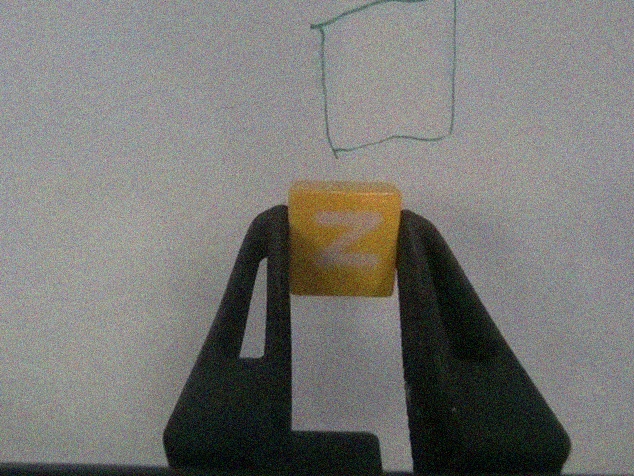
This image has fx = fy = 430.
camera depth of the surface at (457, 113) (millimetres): 164
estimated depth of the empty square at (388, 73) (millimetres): 157
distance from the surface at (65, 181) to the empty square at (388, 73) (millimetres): 130
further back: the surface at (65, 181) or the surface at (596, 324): surface at (596, 324)
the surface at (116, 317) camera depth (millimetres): 185
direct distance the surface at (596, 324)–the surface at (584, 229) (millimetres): 50
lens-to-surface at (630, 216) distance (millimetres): 183
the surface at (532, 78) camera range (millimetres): 161
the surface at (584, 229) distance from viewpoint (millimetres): 184
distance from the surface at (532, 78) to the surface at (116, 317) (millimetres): 194
